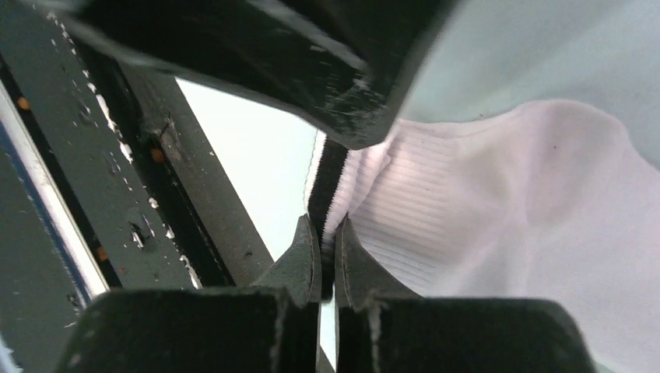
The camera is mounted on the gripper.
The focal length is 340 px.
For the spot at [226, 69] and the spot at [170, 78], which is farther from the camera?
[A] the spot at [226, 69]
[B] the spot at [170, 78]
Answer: [B]
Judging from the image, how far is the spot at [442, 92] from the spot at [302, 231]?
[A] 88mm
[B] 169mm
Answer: [A]
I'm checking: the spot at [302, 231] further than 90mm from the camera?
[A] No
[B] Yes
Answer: [B]
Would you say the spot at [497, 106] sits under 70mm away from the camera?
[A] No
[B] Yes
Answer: [A]
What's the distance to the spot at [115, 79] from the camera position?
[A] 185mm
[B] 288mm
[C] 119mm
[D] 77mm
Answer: [A]
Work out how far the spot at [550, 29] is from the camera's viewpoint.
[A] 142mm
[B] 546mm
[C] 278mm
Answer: [A]
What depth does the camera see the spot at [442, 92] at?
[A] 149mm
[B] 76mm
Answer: [A]
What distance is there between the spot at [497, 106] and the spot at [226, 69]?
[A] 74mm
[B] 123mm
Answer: [B]
